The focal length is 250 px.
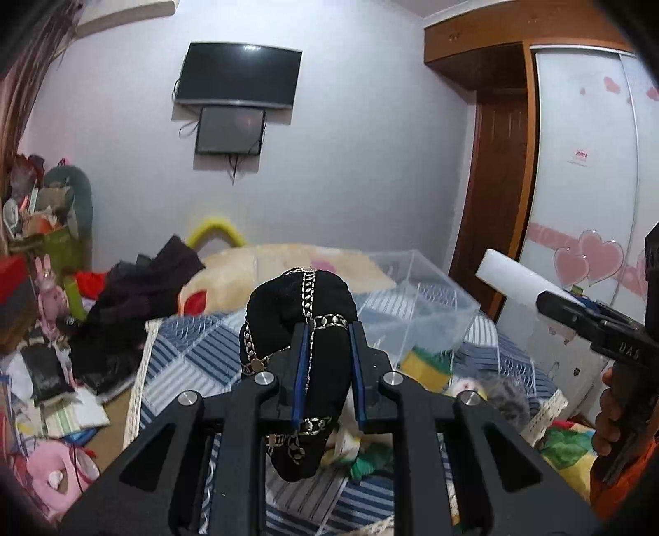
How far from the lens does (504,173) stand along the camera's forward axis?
5.540 feet

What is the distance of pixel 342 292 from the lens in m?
0.14

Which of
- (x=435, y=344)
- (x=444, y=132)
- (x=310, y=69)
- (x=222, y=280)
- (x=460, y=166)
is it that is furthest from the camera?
(x=460, y=166)

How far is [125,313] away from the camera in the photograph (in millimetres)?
510

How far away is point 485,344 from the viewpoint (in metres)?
0.31

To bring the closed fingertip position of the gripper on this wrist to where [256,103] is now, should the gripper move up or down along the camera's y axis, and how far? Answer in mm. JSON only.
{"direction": "up", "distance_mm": 999}

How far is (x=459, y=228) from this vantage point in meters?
2.24

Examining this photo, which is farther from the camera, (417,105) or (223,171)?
(417,105)

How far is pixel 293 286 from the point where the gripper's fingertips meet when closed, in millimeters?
31

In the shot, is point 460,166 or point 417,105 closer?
point 417,105

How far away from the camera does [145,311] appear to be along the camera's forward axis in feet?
1.86

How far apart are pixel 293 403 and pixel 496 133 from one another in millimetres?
2534

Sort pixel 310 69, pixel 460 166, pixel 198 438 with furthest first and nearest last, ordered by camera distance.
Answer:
pixel 460 166, pixel 310 69, pixel 198 438

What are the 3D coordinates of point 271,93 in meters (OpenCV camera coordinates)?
(-0.354, -1.038, 1.240)

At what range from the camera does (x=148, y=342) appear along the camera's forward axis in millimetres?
260

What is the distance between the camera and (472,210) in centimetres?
207.2

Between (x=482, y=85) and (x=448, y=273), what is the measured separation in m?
1.95

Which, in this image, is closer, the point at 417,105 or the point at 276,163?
the point at 276,163

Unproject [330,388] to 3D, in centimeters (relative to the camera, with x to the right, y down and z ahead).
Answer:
(0.0, 5.1, 9.7)

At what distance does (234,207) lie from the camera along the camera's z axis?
4.874 ft

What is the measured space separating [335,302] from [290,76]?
64.81 inches

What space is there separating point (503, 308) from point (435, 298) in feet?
4.25

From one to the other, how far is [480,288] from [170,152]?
2.62 meters

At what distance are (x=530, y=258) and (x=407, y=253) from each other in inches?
47.52

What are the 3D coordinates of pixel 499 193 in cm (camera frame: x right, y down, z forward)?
(145.7, -62.3, 176.4)

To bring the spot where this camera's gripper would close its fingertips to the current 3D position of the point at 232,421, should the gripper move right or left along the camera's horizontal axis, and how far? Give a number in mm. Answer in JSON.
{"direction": "left", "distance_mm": 26}

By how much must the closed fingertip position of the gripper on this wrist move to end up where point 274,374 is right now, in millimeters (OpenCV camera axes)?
(-19, 2, -51)
